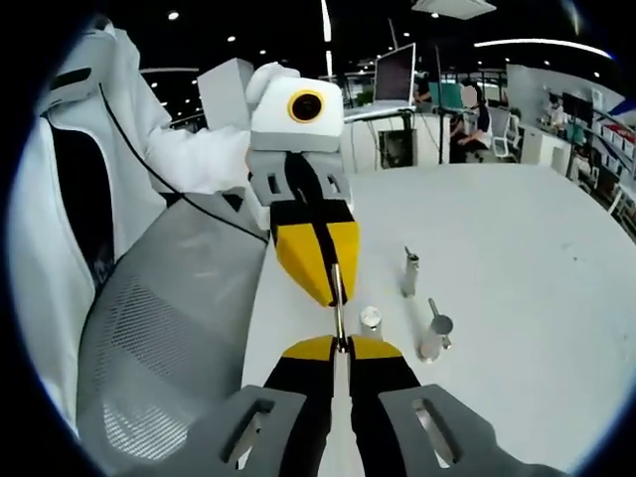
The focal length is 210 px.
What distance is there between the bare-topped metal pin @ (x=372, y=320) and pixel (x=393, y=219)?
I get 25.8 cm.
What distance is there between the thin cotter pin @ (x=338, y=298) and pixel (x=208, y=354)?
I get 22.7 cm.
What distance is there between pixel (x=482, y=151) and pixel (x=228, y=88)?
I get 464.0 cm.
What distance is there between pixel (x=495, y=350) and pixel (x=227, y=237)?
I get 40.8 cm.
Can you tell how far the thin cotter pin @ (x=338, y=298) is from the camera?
I'd say 10.6 cm.
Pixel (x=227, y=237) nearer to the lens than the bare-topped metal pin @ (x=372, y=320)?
no
